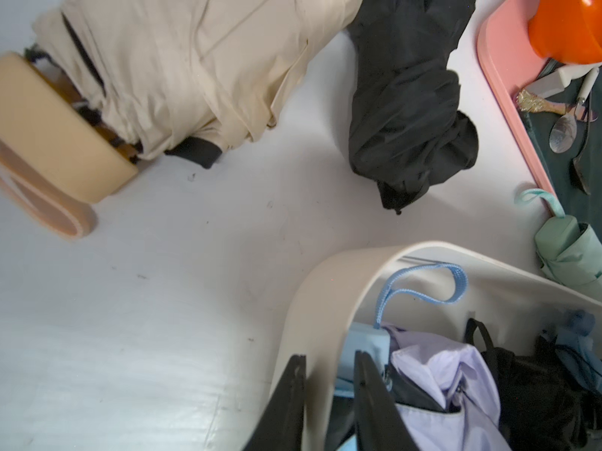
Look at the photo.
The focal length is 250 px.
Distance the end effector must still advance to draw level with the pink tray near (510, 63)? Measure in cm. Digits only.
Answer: 26.5
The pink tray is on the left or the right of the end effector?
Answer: right
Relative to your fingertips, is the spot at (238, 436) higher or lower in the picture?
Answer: lower
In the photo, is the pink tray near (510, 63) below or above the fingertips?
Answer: above
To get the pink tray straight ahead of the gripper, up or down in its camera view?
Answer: up
